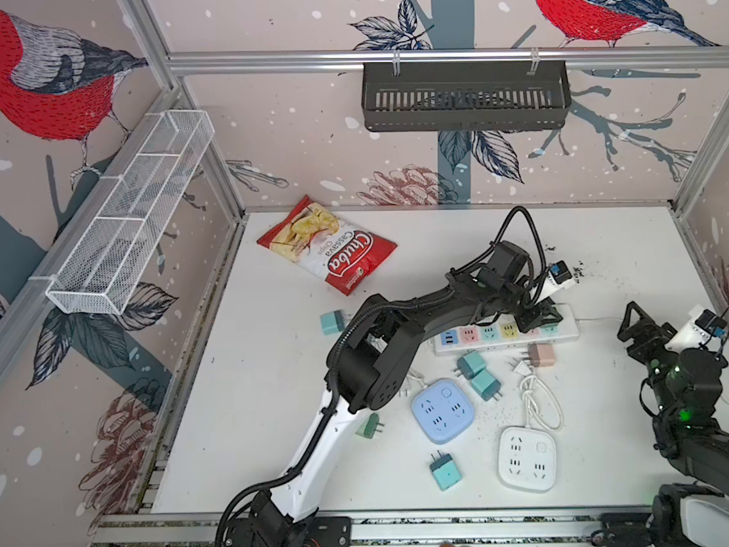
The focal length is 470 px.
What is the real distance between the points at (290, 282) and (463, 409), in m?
0.509
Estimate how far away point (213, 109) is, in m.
1.055
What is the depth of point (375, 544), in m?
0.758
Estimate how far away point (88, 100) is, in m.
0.775
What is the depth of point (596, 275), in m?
1.093
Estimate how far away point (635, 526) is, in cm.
75.6
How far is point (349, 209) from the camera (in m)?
1.259
